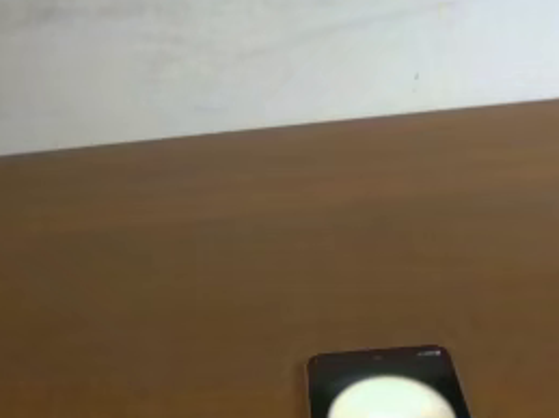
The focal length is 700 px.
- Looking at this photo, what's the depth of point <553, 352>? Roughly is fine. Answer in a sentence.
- In camera coordinates, point <553, 352> has a depth of 349 mm.
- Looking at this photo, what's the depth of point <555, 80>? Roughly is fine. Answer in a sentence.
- In camera coordinates, point <555, 80> has a depth of 619 mm.
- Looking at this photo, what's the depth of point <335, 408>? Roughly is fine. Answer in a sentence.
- In camera coordinates, point <335, 408> has a depth of 324 mm.
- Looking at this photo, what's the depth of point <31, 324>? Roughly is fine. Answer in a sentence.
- In camera coordinates, point <31, 324> has a depth of 407 mm.
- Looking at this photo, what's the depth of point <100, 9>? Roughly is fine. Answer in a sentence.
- In camera coordinates, point <100, 9> has a depth of 575 mm.
